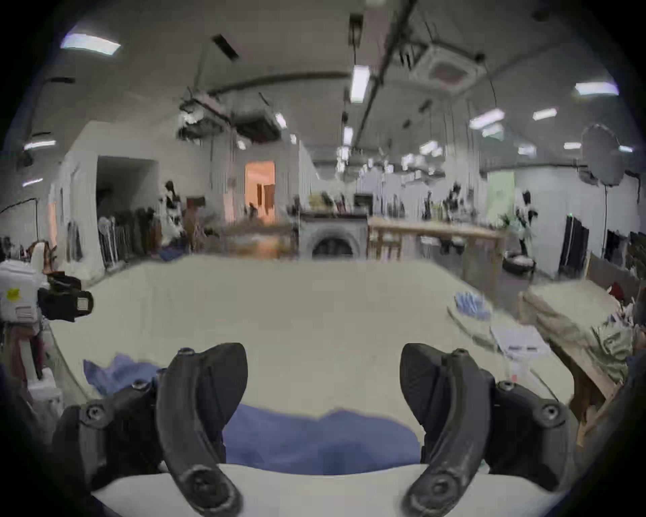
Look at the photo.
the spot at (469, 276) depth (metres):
2.37
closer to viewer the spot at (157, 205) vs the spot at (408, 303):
spot at (408, 303)
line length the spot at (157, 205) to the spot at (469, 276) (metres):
6.81
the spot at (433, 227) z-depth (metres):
1.65
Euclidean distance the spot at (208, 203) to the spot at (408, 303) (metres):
6.73
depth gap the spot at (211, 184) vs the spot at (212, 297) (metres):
4.74
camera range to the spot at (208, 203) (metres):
5.53
